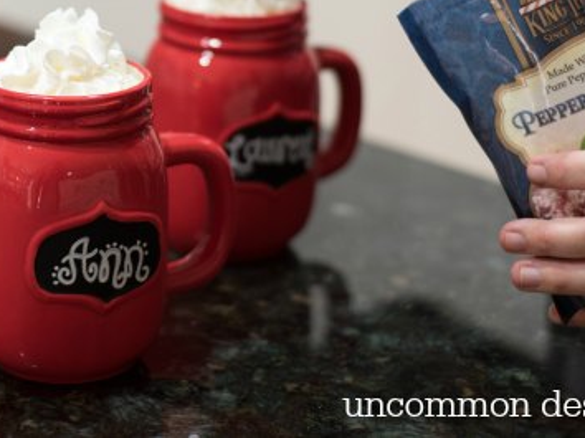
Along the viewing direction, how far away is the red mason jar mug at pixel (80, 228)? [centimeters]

roughly 93.2 centimeters

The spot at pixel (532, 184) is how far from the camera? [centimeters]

roughly 94.5 centimeters

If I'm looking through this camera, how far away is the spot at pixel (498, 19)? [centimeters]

roughly 94.9 centimeters

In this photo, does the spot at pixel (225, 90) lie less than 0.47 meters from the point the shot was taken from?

no

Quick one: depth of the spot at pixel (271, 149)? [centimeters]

roughly 107.0 centimeters

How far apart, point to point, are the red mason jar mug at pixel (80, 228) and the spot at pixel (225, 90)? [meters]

roughly 0.152 meters

